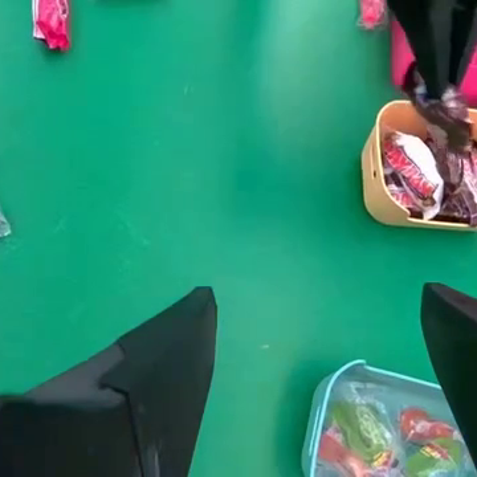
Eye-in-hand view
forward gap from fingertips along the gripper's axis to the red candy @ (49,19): 32.3 cm.
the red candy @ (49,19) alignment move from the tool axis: Left 21.1 cm, then up 10.4 cm.
